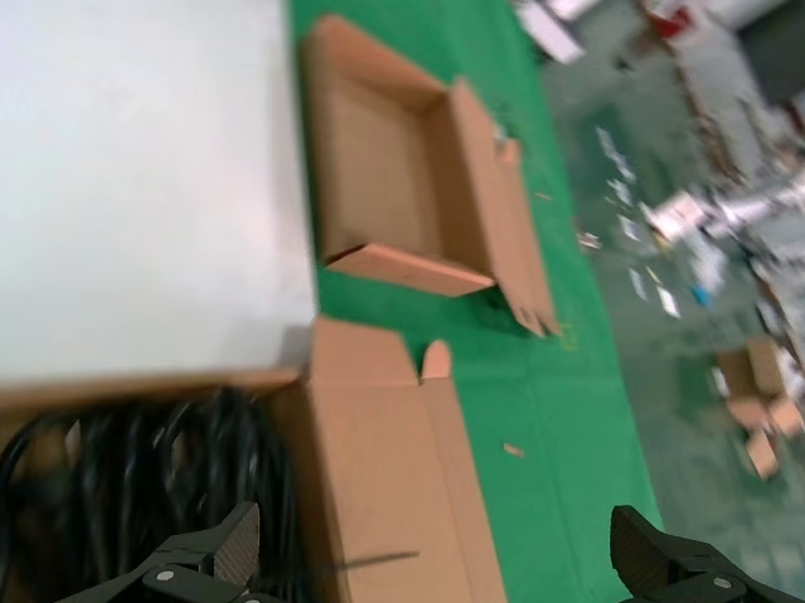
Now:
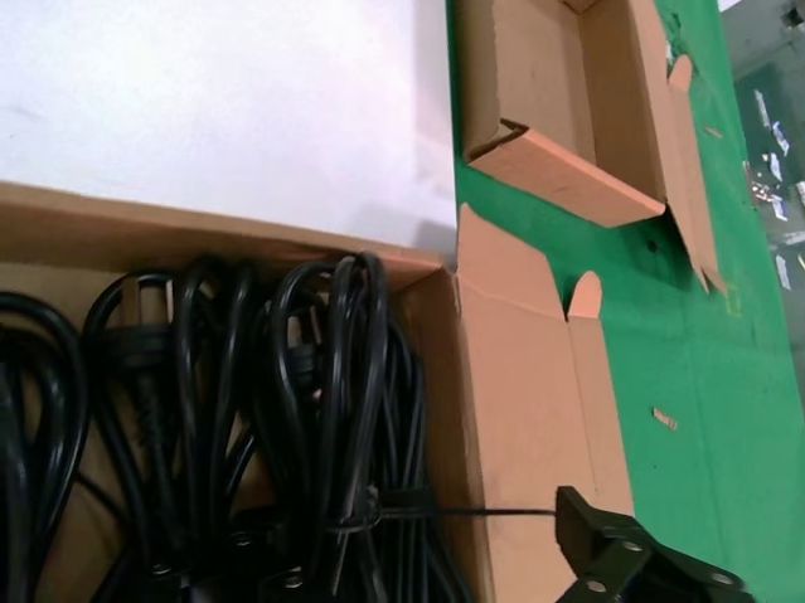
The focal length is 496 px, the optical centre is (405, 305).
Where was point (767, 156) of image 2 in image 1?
[612, 182]
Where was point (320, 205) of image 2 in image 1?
[196, 330]
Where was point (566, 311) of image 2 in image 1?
[419, 376]
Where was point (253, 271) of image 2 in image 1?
[141, 410]
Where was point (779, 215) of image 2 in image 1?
[629, 234]
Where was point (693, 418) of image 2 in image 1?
[539, 445]
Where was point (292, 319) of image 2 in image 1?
[176, 442]
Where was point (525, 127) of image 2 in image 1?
[365, 243]
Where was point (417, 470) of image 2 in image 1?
[290, 542]
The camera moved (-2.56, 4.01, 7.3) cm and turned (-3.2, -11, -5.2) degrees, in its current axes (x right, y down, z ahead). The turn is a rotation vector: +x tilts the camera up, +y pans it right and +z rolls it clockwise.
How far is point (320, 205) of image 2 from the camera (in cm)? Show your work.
In image 1: (196, 330)
Lens distortion: small
Corrected for the turn = (196, 330) rotated by (3.2, 11, 5.2) degrees = (301, 288)
Parallax in y = 288 − 205 = 83 px
Pixels from centre = 288 − 305 = -17 px
Depth = (focal length × move down − pixels from centre × move ahead) / parallax = (496 × 4.01 − (-17) × 7.3) / 83 = (1988.96 − (-124.1)) / 83 = 2113.06 / 83 = 25.5 cm
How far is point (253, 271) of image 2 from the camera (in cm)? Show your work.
In image 1: (141, 410)
Lens distortion: small
Corrected for the turn = (141, 410) rotated by (3.2, 11, 5.2) degrees = (248, 356)
Parallax in y = 356 − 271 = 85 px
Pixels from centre = 356 − 305 = 51 px
Depth = (focal length × move down − pixels from centre × move ahead) / parallax = (496 × 4.01 − 51 × 7.3) / 85 = (1988.96 − 372.3) / 85 = 1616.66 / 85 = 19.0 cm
